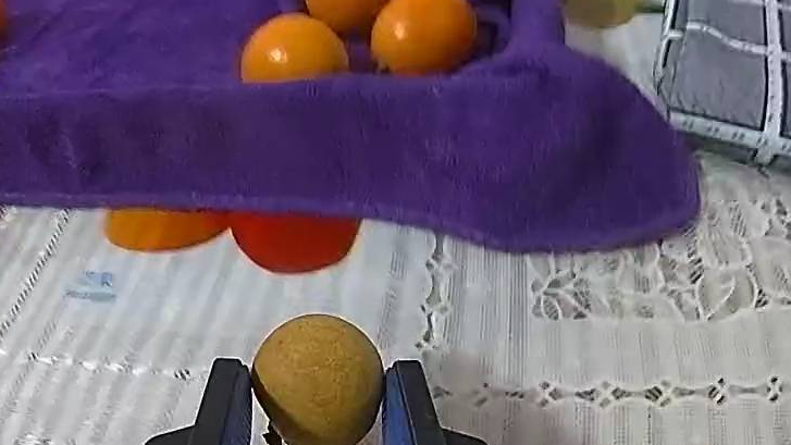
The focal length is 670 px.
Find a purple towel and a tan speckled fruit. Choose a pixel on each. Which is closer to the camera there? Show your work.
Purple towel: pixel (113, 95), depth ≈ 19.1 cm
Tan speckled fruit: pixel (318, 370), depth ≈ 11.1 cm
Depths: 11.1 < 19.1
Closer: tan speckled fruit
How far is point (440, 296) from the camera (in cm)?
16.5
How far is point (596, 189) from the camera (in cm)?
16.0
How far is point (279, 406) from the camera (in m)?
0.112
